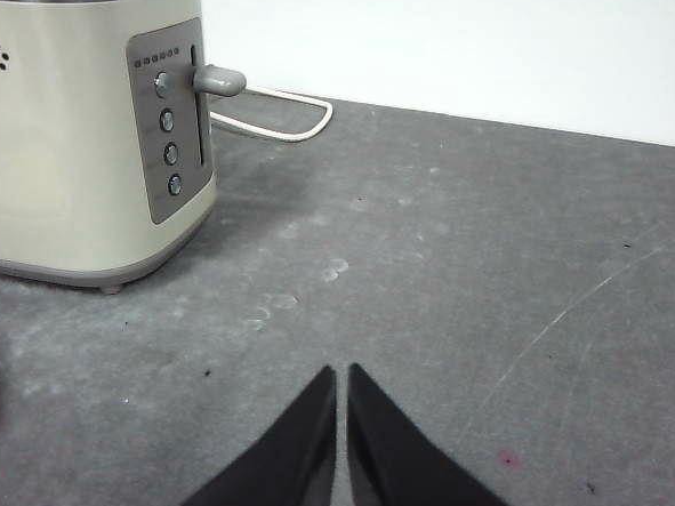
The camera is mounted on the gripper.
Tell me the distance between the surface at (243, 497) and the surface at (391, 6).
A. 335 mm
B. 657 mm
B
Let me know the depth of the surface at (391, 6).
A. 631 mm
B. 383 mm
A
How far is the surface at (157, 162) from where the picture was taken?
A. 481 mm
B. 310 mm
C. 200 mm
B
